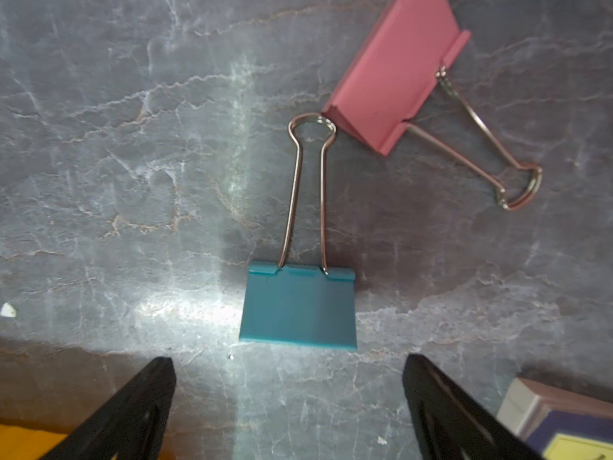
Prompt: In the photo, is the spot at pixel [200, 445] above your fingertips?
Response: No

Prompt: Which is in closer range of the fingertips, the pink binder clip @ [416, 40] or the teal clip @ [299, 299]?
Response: The teal clip

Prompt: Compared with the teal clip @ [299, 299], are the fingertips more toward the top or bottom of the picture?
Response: Bottom

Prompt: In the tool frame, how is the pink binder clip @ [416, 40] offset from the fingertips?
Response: 4.6 cm right, 10.2 cm up, 4.8 cm forward

